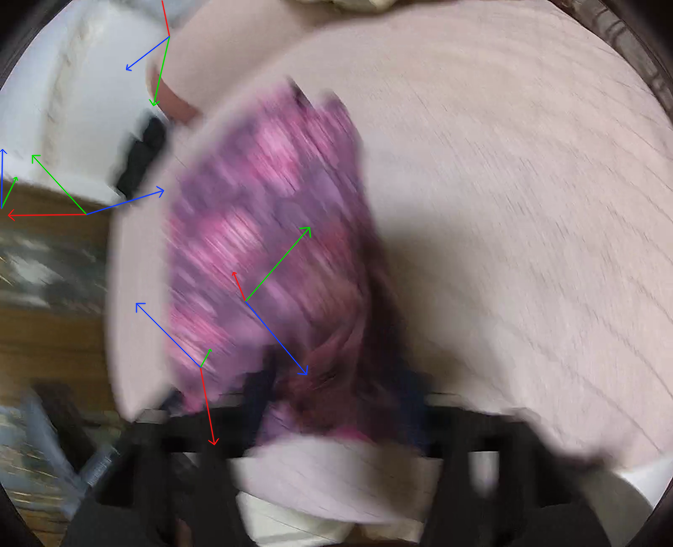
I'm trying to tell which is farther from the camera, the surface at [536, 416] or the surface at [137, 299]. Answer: the surface at [137, 299]
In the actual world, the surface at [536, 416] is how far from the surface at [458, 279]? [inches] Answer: 4.4 in
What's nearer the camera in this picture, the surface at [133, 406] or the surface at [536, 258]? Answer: the surface at [536, 258]
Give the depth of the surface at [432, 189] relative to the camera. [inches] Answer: 6.9 in
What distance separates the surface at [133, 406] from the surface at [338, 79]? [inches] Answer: 32.5 in
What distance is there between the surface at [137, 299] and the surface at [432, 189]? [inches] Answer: 24.3 in
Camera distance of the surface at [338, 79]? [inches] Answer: 9.9 in
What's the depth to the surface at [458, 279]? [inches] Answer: 6.2 in
